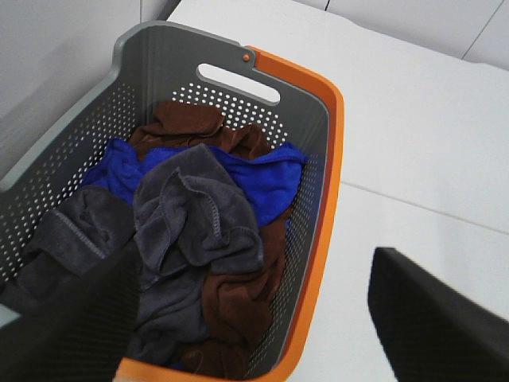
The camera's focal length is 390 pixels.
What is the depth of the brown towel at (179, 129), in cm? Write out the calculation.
Actual span: about 17.1 cm
Endpoints: (134, 130), (261, 129)
Apparent span = sqrt((261 - 134)^2 + (130 - 129)^2) = 127 px
Depth = focal length * actual span / apparent span = 390 * 17.1 / 127 = 52.5 cm
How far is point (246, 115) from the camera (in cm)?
54.3
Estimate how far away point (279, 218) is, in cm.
48.9
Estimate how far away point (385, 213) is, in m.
0.626
